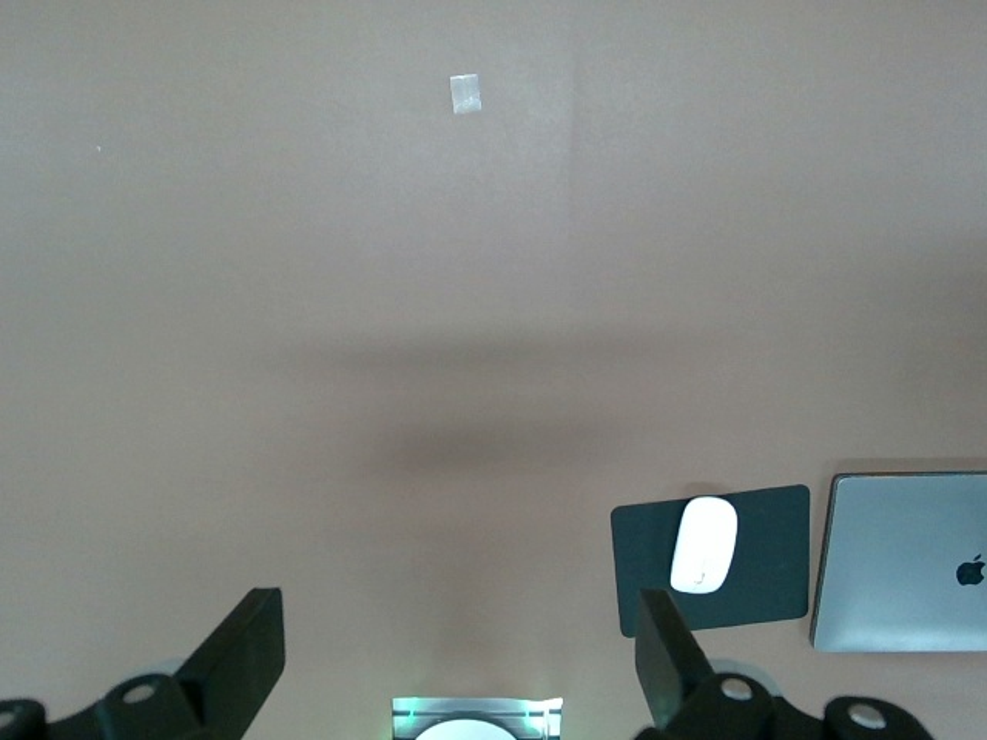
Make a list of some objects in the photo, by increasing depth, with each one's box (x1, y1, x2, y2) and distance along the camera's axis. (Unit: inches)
- white tape piece: [450, 74, 481, 114]; 20.1 in
- white computer mouse: [669, 496, 737, 594]; 24.1 in
- silver laptop: [811, 472, 987, 652]; 24.5 in
- dark mouse pad: [611, 486, 810, 637]; 25.2 in

